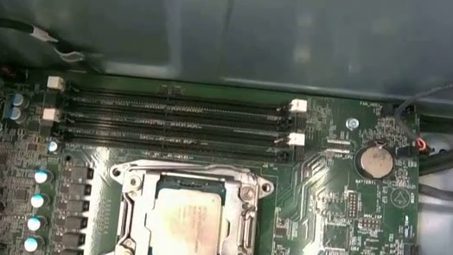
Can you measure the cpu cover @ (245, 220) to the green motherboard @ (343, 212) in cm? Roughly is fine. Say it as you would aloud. six centimetres
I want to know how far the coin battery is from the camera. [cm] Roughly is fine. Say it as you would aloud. twenty-one centimetres
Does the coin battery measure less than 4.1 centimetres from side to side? yep
